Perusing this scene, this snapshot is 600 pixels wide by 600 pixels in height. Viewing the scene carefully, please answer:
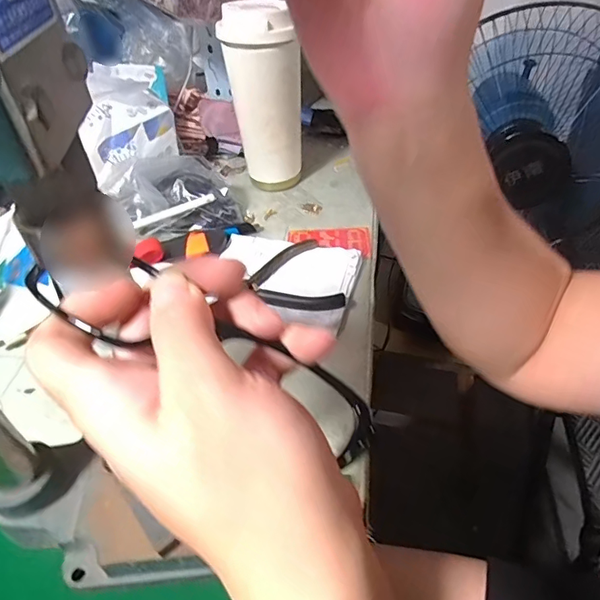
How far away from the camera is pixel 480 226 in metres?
0.245

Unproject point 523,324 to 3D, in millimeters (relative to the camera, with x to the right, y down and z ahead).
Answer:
(135, 15, 287)

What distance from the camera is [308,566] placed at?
11.8 centimetres

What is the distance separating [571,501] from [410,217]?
3.524 feet

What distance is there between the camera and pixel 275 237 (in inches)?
20.44

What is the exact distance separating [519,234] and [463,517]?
3.123 ft

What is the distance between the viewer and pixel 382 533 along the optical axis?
107.6 centimetres

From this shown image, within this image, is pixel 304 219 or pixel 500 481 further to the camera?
pixel 500 481

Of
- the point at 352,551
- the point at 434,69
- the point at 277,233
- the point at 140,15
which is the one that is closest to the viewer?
the point at 352,551

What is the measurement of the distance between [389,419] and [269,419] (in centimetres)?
93.5

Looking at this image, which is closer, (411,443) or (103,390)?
(103,390)

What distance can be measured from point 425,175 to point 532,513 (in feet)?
3.320

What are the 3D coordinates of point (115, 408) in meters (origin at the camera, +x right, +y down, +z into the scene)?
(-0.053, 0.031, 0.136)

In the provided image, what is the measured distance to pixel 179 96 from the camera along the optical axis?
0.688 meters

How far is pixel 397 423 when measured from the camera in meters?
1.010

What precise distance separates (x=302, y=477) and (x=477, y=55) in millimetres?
636

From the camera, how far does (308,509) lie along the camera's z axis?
120 mm

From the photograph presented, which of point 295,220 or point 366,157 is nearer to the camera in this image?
point 366,157

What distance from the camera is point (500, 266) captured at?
0.264 metres

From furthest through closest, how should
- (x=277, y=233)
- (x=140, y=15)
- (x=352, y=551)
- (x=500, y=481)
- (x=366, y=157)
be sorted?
(x=500, y=481) > (x=140, y=15) > (x=277, y=233) > (x=366, y=157) > (x=352, y=551)

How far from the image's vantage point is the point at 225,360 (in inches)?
5.40

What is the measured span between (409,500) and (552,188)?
2.475 ft

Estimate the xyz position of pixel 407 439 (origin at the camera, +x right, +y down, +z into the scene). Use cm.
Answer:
(22.9, 29.9, 101.9)
